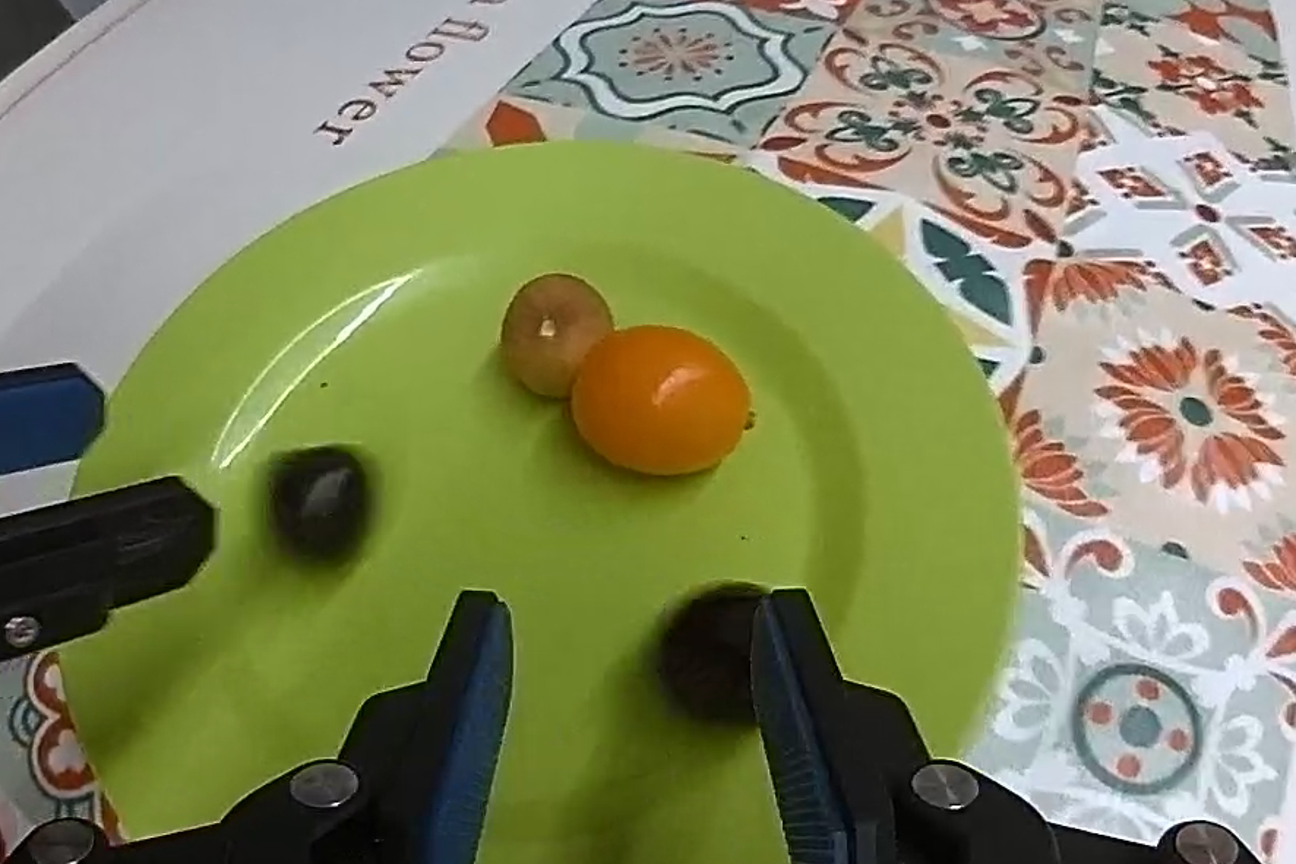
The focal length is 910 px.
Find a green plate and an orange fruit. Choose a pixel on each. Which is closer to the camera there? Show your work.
Green plate: pixel (631, 853), depth ≈ 14.2 cm
Orange fruit: pixel (656, 398), depth ≈ 18.6 cm
Compare the depths: 14.2 < 18.6
Closer: green plate
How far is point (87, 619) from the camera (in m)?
0.11
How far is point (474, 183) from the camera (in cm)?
24.6
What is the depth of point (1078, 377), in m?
0.21
